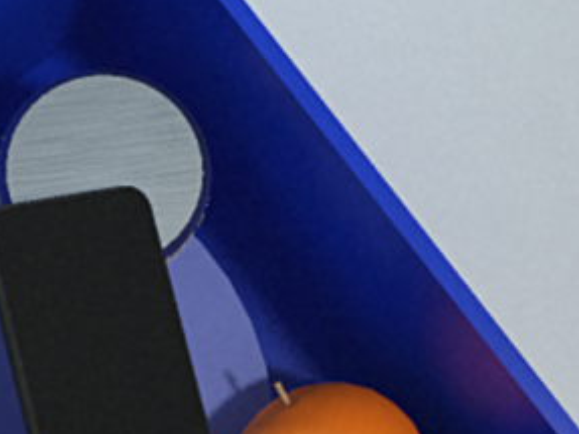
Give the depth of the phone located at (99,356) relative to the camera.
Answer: About 517 mm.
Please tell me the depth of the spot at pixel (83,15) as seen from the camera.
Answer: About 657 mm.
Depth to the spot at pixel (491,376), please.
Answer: About 532 mm.
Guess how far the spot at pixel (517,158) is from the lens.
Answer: About 714 mm.
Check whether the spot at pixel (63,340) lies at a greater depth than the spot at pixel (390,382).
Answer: No.
